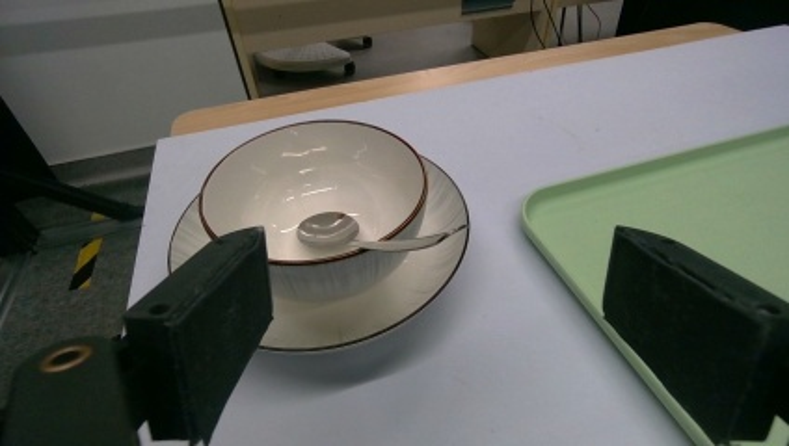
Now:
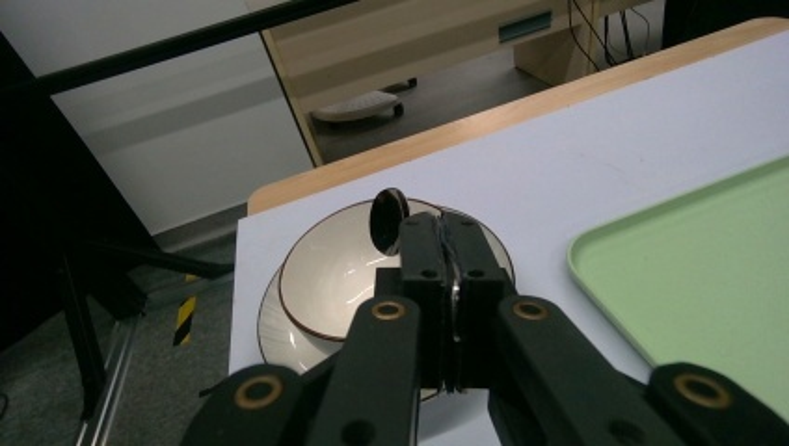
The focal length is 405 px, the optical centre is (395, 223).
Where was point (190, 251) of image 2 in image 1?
[99, 189]
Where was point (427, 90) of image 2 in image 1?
[381, 53]
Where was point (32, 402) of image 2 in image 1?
out of view
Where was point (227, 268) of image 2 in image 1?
[143, 211]
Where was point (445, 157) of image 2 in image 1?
[402, 102]
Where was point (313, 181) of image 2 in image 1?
[250, 111]
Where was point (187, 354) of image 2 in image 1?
[85, 299]
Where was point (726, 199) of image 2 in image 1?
[673, 174]
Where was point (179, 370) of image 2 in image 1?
[74, 317]
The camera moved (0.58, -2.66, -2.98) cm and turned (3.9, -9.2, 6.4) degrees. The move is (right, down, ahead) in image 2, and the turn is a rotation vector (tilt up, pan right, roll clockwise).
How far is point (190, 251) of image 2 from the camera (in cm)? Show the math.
Match in image 1: (99, 189)
Lens distortion: small
With the camera's turn undone = (99, 189) rotated by (-3.9, 9.2, -6.4) degrees = (189, 245)
Shift in y = 245 − 251 = -6 px, too small to triangulate
Estimated depth ≈ 144.7 cm
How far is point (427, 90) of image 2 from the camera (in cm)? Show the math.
Match in image 1: (381, 53)
Lens distortion: small
With the camera's turn undone = (381, 53) rotated by (-3.9, 9.2, -6.4) degrees = (429, 83)
Shift in y = 83 − 90 = -7 px, too small to triangulate
Estimated depth ≈ 201.9 cm
